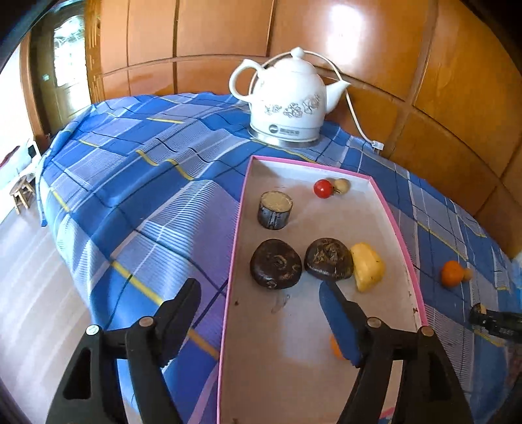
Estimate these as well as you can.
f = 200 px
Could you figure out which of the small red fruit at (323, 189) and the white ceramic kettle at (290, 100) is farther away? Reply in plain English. Between the small red fruit at (323, 189) and the white ceramic kettle at (290, 100), the greater distance from the camera belongs to the white ceramic kettle.
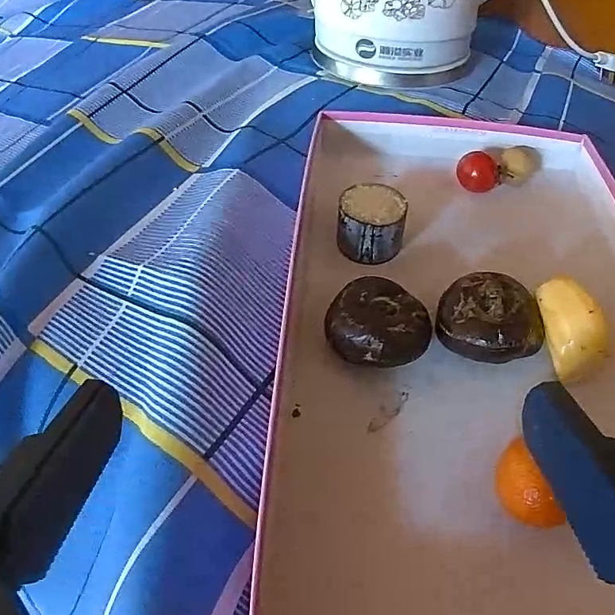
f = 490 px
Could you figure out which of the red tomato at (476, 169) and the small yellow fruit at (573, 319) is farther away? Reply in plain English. Between the red tomato at (476, 169) and the small yellow fruit at (573, 319), the greater distance from the camera belongs to the red tomato.
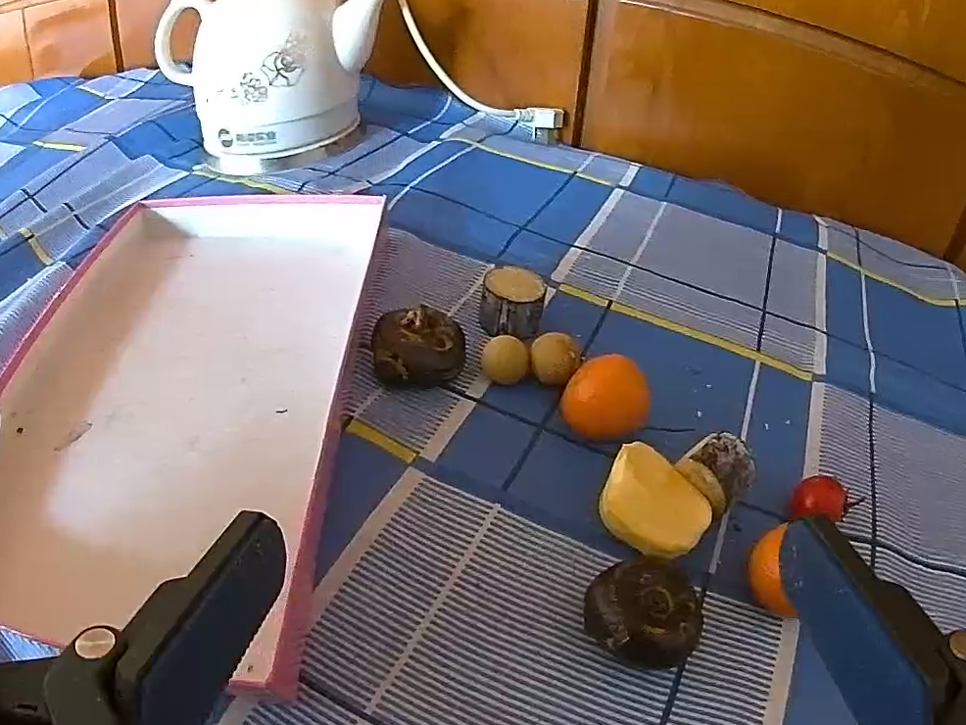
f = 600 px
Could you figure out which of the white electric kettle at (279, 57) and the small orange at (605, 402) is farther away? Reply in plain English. Between the white electric kettle at (279, 57) and the small orange at (605, 402), the greater distance from the camera belongs to the white electric kettle.
